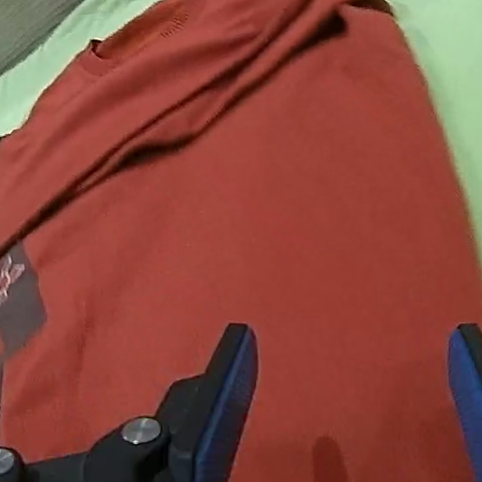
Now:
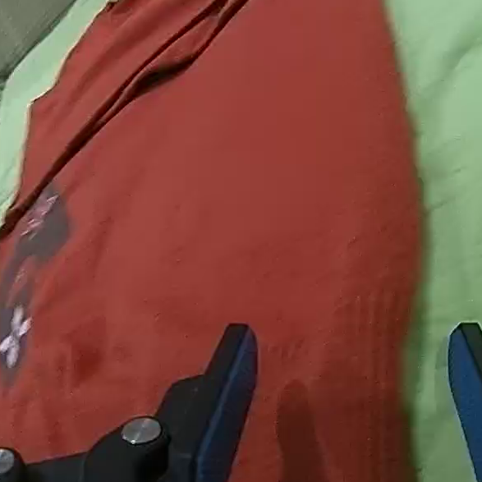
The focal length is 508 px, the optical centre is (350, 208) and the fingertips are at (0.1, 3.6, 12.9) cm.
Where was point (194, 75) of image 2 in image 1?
[194, 156]
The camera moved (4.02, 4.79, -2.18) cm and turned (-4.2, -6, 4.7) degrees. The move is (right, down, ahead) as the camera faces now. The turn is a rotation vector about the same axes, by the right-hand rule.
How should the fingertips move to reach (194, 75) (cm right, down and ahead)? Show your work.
In image 1: (194, 156)
Lens distortion: too large to triangulate
Estimated depth ~ 31.0 cm
Right of the camera ~ -10.1 cm
Down from the camera ~ -8.7 cm
Offset = (right, down, depth) - fingertips = (-10.1, -8.7, 31.0) - (0.1, 3.6, 12.9) = (-10.2, -12.3, 18.1) cm
If I closed now, would that point be between the fingertips? no
